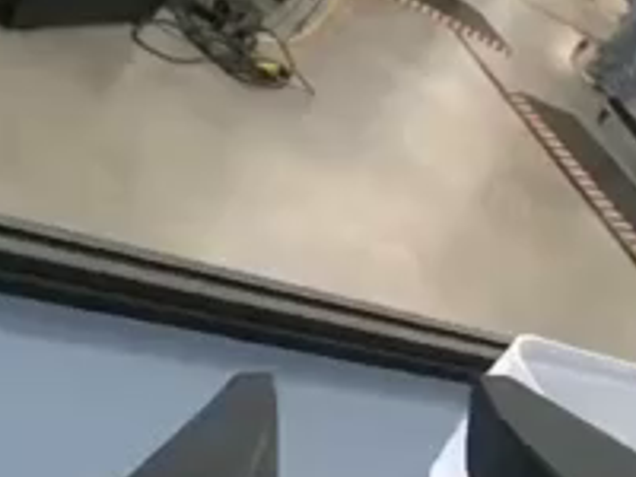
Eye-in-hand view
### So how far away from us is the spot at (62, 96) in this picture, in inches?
~88.3 inches

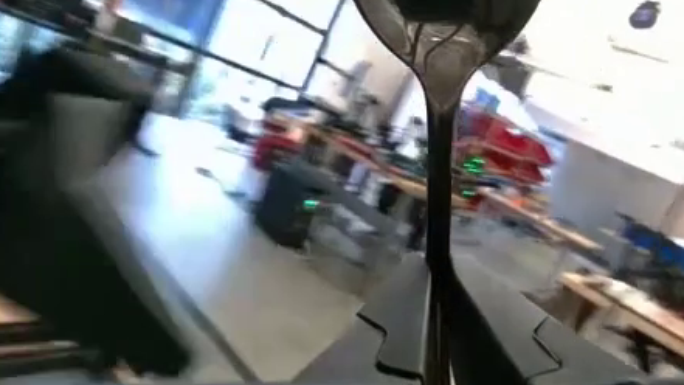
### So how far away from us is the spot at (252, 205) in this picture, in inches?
~180.1 inches

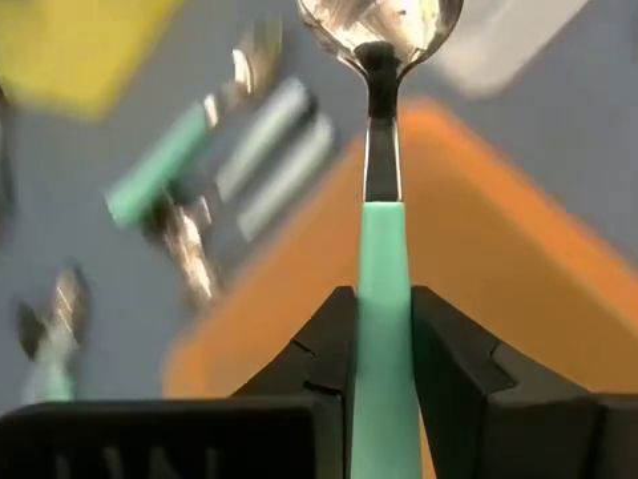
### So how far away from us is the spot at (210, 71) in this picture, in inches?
~12.8 inches

